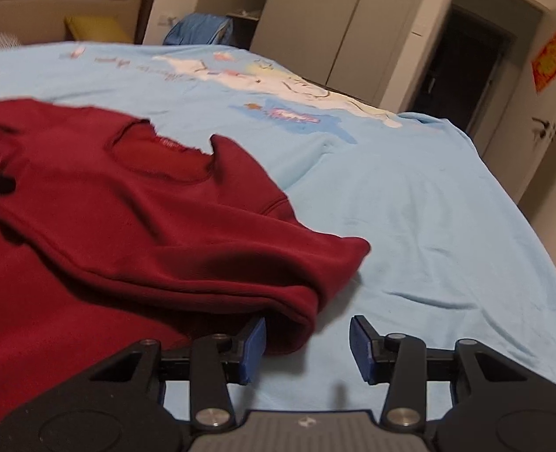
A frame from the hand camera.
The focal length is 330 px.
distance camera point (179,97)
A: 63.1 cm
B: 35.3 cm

A: 63.1 cm

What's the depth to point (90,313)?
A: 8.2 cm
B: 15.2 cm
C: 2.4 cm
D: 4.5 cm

B: 15.2 cm

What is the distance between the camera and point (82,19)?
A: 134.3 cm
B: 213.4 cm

A: 134.3 cm

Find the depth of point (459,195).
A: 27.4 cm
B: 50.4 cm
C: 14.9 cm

B: 50.4 cm

